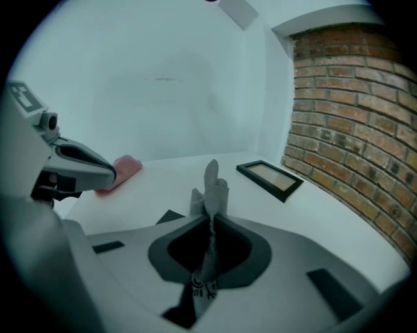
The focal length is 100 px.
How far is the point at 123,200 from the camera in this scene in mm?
144

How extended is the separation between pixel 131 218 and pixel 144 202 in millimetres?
37

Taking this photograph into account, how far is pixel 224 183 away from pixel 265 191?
117 mm

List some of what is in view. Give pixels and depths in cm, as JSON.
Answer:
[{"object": "cloth", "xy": [211, 185], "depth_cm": 12.2}]

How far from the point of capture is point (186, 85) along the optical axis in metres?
0.333

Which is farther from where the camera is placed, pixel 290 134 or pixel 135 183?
pixel 290 134

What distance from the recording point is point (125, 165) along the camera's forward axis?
0.202 m

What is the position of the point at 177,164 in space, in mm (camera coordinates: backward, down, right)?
(-296, -1, -106)

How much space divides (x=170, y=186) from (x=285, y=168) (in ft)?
1.861

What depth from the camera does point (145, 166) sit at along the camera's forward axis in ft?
0.909

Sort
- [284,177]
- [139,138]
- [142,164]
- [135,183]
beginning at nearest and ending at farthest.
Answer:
[135,183]
[284,177]
[142,164]
[139,138]

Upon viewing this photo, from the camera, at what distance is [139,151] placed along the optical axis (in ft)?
1.193

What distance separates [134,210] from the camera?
131mm

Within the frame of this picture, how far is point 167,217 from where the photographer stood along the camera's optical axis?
0.382ft

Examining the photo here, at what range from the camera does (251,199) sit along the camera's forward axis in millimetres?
168

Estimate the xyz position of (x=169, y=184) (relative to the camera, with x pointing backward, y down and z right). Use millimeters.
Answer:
(-203, 42, -92)

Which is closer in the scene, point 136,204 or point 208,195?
point 208,195

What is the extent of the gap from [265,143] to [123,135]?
622 mm
